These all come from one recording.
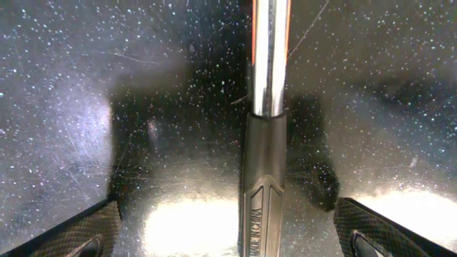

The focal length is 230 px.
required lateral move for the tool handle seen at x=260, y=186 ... right
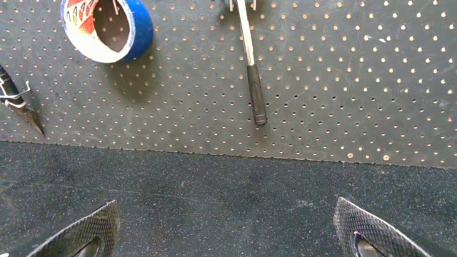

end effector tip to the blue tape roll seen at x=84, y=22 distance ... 31.4 cm
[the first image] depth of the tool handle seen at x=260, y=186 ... 8.5 cm
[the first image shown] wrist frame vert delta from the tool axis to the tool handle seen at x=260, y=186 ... up: 1.6 cm
